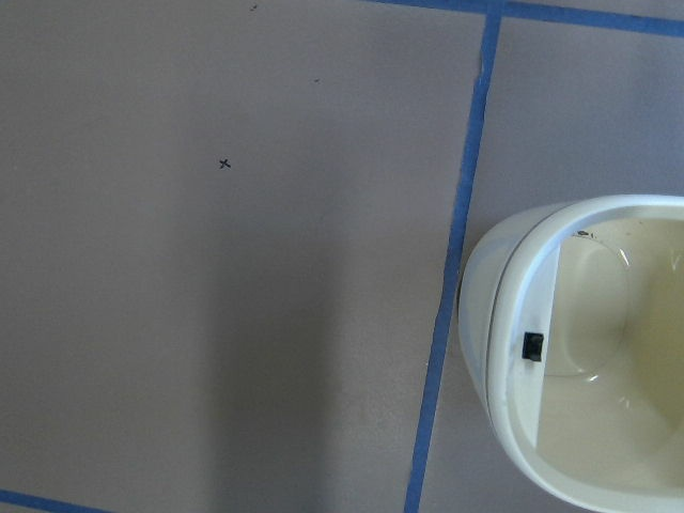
[INFO] the point at (159, 170) camera depth: 350 millimeters
[INFO] the point at (668, 102) camera depth: 317 millimeters
[INFO] d(the point at (453, 42), the point at (363, 57)): 60 millimeters
[INFO] estimated depth of the point at (104, 201): 355 millimeters
